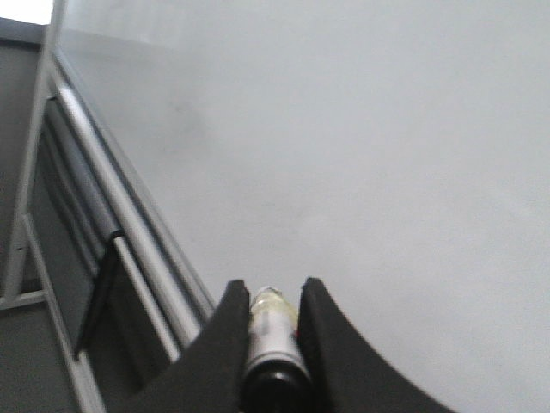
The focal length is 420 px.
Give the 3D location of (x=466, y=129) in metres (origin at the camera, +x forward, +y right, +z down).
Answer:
(0.227, 0.101, -0.036)

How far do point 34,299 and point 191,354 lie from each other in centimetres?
131.6

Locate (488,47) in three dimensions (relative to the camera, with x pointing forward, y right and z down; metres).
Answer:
(0.216, 0.107, -0.076)

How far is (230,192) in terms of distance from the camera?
38.7 centimetres

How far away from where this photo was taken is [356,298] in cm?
28.7

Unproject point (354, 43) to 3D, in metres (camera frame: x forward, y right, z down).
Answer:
(0.276, 0.050, -0.101)

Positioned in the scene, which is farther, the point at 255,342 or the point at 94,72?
the point at 94,72

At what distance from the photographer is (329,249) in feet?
0.993

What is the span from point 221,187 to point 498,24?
0.259m

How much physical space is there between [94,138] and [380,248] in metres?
0.521

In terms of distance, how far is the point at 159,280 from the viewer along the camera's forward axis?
48.8cm

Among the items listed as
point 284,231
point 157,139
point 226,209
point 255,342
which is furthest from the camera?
point 157,139

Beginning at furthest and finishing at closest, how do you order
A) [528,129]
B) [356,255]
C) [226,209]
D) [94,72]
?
[94,72] > [226,209] > [356,255] > [528,129]

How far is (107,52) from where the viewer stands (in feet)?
1.898

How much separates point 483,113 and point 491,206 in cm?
4.9

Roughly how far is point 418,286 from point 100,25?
55.7 cm

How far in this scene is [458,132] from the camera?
230mm

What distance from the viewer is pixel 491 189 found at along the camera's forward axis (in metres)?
0.220

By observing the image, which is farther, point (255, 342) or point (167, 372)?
point (255, 342)

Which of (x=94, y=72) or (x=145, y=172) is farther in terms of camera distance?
(x=94, y=72)

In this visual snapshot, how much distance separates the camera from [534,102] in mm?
202

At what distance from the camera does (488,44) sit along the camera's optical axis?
0.216 meters

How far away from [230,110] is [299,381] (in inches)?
12.74
